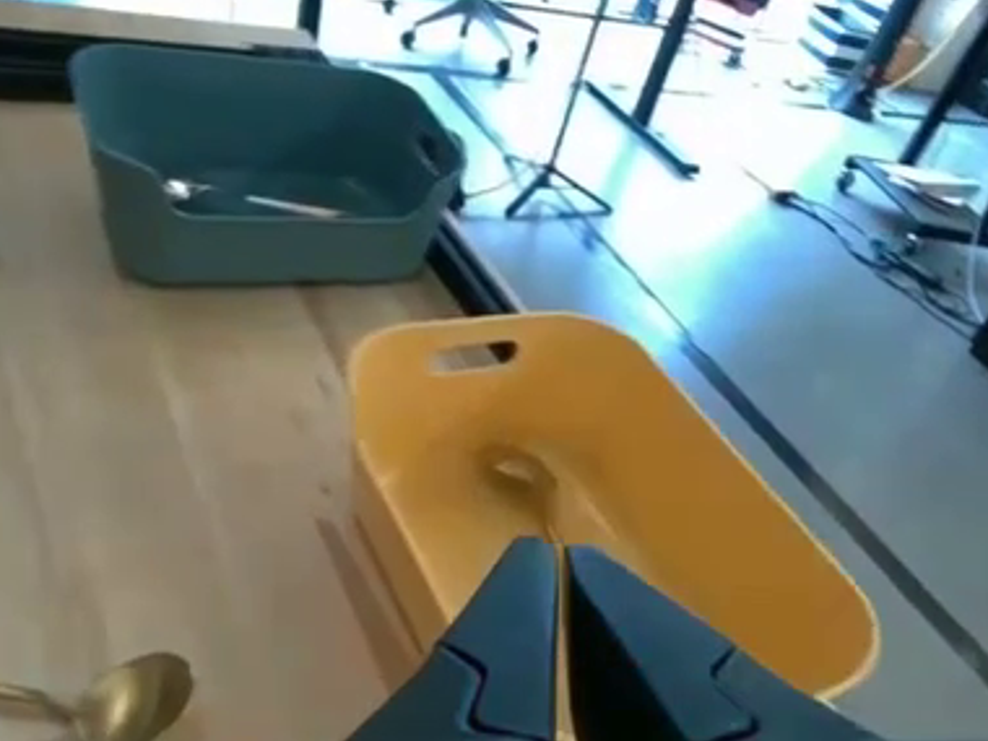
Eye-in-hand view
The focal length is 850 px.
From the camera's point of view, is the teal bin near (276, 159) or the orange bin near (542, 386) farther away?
The farther one is the teal bin.
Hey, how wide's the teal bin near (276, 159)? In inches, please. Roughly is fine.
Close to 8 in.
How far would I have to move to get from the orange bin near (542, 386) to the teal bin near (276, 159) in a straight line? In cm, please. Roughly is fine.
roughly 28 cm
